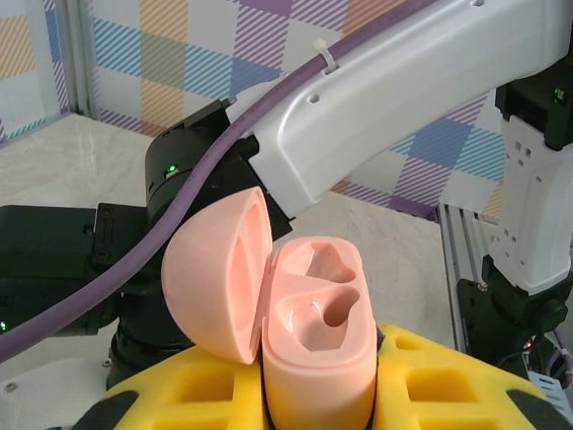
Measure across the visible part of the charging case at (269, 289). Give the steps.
True size ≈ 4.5 cm
Edge pixels: (196, 213), (373, 398)
Apparent size = √((373 − 196)² + (398 − 213)²) = 256 px
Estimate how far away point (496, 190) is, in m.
0.744
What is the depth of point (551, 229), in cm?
34.7
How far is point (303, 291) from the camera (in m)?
0.076
